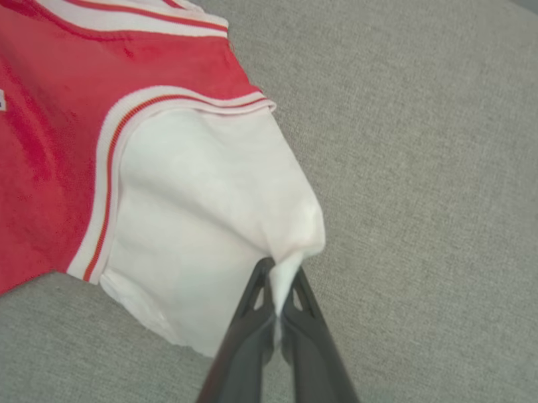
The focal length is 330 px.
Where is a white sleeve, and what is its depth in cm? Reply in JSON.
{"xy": [200, 219], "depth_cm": 14.9}
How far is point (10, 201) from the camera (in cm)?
16.8
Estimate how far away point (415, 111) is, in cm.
20.6
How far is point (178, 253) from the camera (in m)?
0.15
